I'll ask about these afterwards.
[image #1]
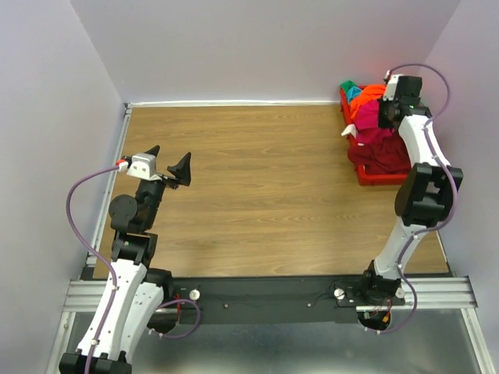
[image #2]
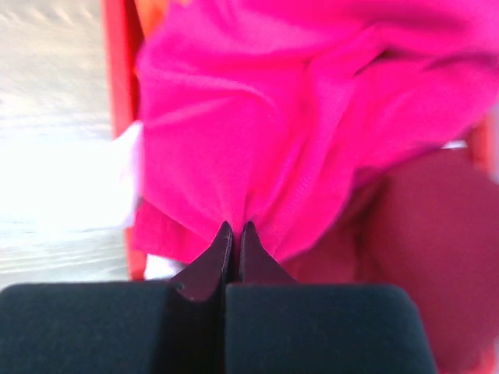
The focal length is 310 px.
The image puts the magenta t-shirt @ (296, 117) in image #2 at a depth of 18.0 cm.
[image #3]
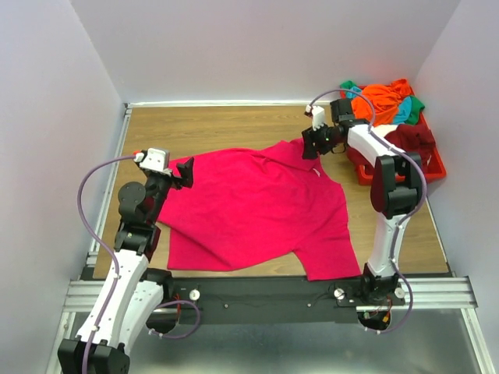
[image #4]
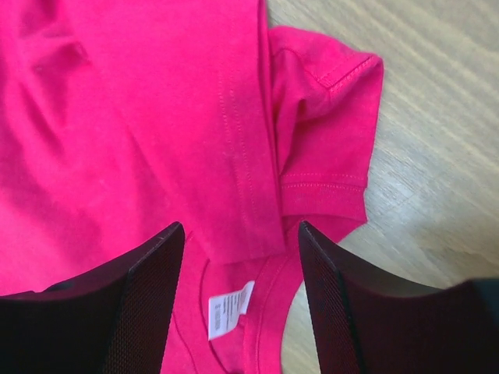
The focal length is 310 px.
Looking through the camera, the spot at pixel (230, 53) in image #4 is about 17.5 cm away.
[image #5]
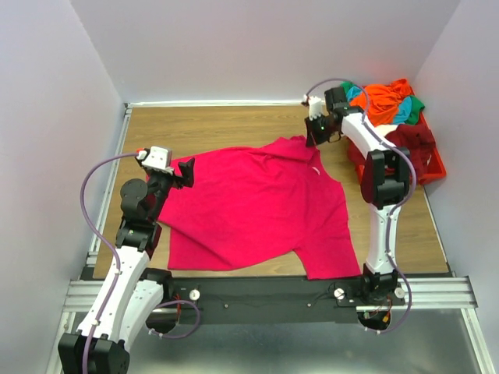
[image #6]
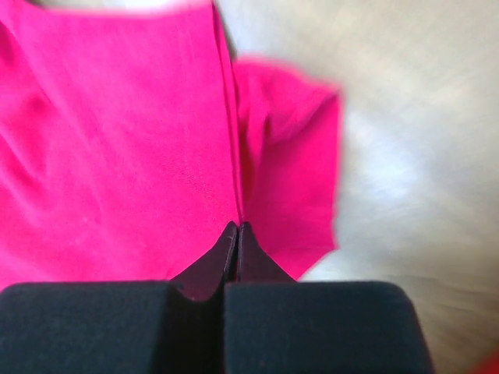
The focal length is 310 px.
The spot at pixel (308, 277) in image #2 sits 20.6 cm from the camera.
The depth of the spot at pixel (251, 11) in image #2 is 17.2 cm.
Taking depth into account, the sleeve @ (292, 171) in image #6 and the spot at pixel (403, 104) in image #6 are 6.9 cm apart.
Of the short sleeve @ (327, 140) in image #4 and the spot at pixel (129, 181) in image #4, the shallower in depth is the short sleeve @ (327, 140) in image #4.
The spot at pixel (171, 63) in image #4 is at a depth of 18.5 cm.
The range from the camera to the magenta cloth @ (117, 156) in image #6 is 19.9 cm.
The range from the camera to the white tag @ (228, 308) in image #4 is 18.7 cm.
